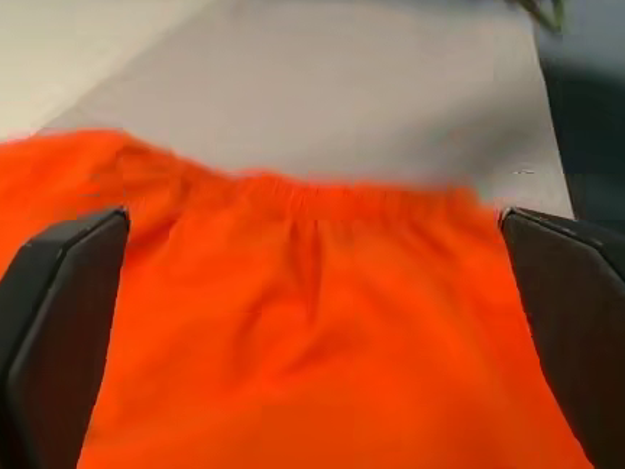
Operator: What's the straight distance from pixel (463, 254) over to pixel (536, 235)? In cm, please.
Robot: 20.7
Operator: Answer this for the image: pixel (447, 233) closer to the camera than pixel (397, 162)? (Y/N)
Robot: Y
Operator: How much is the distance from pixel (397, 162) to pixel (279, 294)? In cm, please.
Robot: 18.1
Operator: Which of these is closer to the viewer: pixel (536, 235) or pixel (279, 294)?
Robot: pixel (536, 235)
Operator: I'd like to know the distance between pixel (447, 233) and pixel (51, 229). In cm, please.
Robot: 25.5
